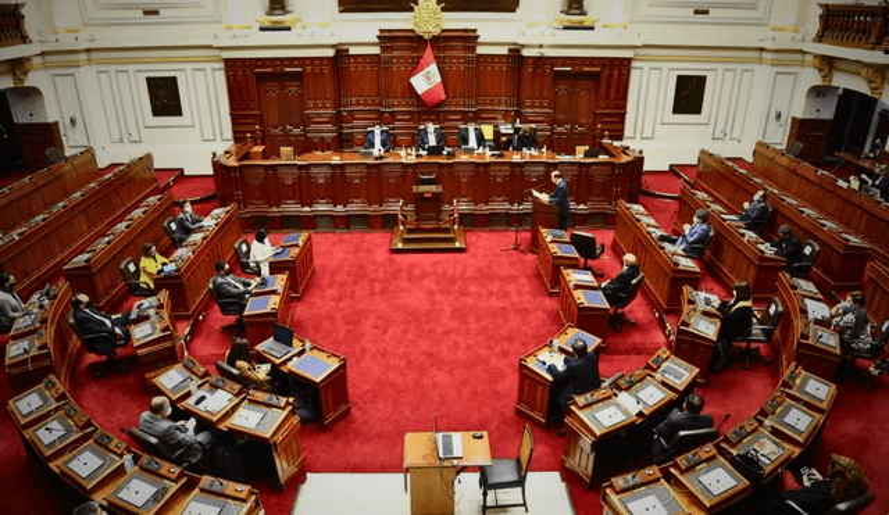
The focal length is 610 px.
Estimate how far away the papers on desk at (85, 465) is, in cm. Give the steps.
Opposite edges: (76, 474), (97, 455)
Physical size: about 25.1 cm
Apparent size = sqrt((97 - 76)^2 + (474 - 455)^2) = 28 px
Distance from the camera = focal length * physical size / apparent size = 610 * 25.1 / 28 = 546.8 cm
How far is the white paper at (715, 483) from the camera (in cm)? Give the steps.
Opposite edges: (698, 477), (738, 483)
Physical size: about 34.7 cm
Apparent size = sqrt((738 - 698)^2 + (483 - 477)^2) = 40 px
Distance from the camera = focal length * physical size / apparent size = 610 * 34.7 / 40 = 529.2 cm
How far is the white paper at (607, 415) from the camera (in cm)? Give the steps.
Opposite edges: (593, 415), (626, 417)
Physical size: about 33.0 cm
Apparent size = sqrt((626 - 593)^2 + (417 - 415)^2) = 33 px
Distance from the camera = focal length * physical size / apparent size = 610 * 33.0 / 33 = 610.0 cm
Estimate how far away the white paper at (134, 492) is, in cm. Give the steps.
Opposite edges: (123, 486), (151, 500)
Physical size: about 26.2 cm
Apparent size = sqrt((151 - 123)^2 + (500 - 486)^2) = 31 px
Distance from the camera = focal length * physical size / apparent size = 610 * 26.2 / 31 = 515.5 cm
